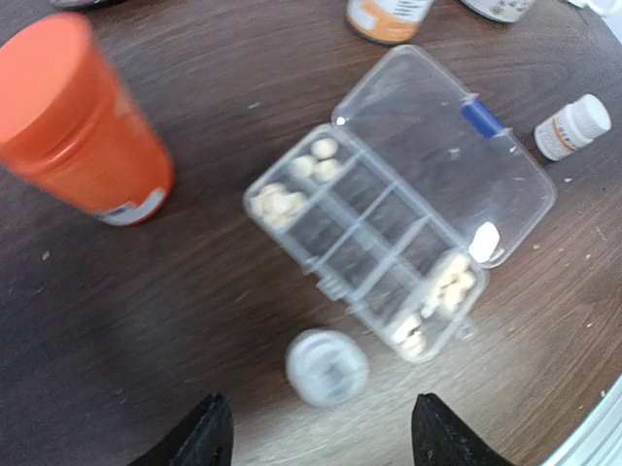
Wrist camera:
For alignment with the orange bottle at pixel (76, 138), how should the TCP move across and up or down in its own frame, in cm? 8.0 centimeters left, 8.4 centimeters up.
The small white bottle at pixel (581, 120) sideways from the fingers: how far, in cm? 17.9 centimeters right.
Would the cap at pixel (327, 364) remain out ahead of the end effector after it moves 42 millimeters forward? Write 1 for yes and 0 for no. 0
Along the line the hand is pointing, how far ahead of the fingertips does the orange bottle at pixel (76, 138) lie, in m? 0.025 meters.
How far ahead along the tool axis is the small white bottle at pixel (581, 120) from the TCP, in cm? 12.5 centimeters.
